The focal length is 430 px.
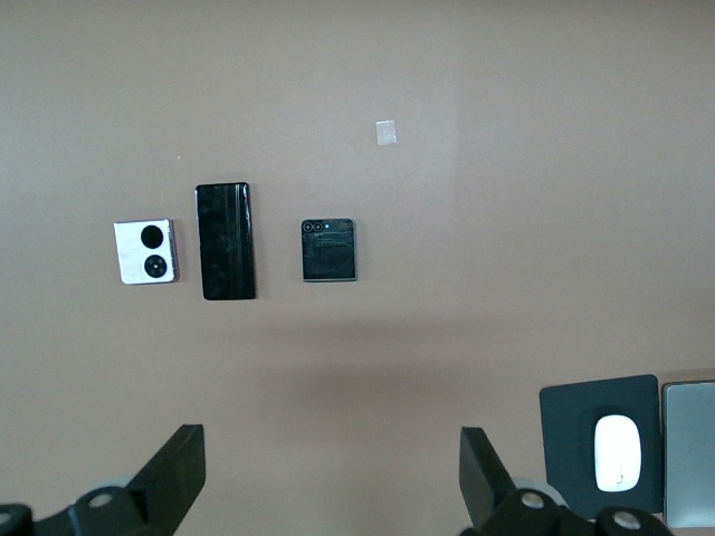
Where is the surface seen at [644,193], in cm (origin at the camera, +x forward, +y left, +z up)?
(56.2, -37.1, 10.4)

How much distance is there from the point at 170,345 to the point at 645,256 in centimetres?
66.2

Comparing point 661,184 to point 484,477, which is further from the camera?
point 661,184

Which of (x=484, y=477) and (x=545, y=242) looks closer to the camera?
(x=484, y=477)

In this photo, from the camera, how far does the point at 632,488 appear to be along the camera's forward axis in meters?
0.604

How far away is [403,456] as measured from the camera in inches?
24.23

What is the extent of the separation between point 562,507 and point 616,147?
1.888 feet

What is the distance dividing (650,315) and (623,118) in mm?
263

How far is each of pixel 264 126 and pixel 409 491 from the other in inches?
21.61

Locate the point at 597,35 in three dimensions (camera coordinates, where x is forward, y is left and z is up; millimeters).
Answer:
(540, -297, 299)

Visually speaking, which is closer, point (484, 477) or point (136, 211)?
point (484, 477)

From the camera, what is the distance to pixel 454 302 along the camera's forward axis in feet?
1.931

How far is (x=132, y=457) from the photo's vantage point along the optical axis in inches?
24.90

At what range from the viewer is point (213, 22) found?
555 mm

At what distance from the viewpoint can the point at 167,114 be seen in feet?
1.881

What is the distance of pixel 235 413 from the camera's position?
2.030 ft

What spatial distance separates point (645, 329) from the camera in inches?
22.94

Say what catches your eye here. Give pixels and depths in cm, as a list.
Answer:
- white mouse (617,453): 58.6 cm
- long slim black slab (226,241): 58.2 cm
